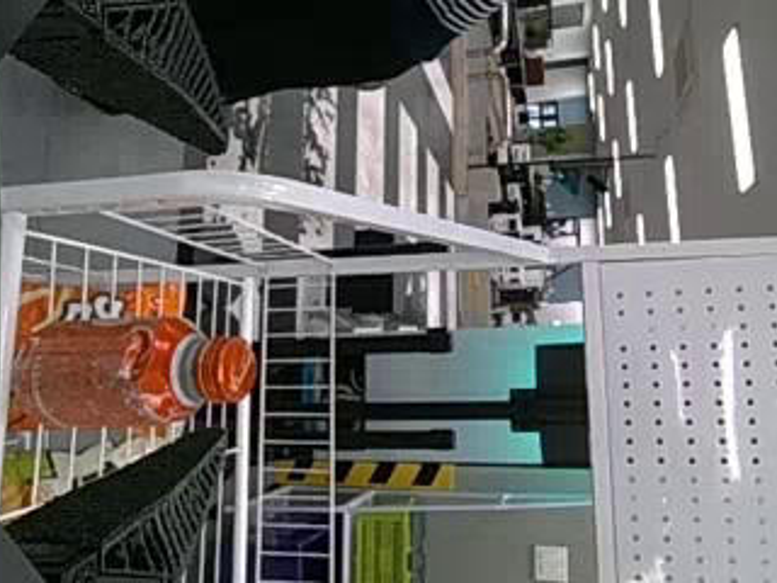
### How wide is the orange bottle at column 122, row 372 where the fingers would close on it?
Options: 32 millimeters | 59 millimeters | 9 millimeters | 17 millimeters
59 millimeters

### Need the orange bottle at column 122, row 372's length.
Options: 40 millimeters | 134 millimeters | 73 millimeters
134 millimeters

